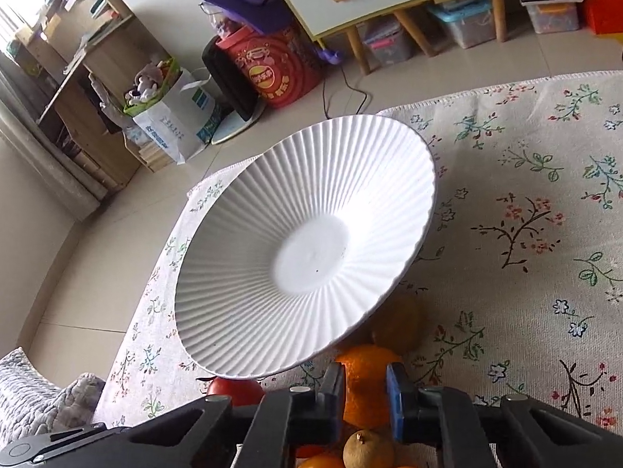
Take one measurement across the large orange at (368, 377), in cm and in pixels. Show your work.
Actual size ≈ 4.0 cm
Endpoints: (368, 345), (368, 428)
Size in the image = 428 - 345 = 83 px
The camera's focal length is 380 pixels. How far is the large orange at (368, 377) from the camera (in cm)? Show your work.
Distance = focal length * actual size / size in the image = 380 * 4.0 / 83 = 18.3 cm
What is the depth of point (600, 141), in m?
0.212
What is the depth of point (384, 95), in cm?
98.4
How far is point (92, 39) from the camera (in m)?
1.016
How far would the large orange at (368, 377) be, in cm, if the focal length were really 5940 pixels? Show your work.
Distance = focal length * actual size / size in the image = 5940 * 4.0 / 83 = 286.3 cm
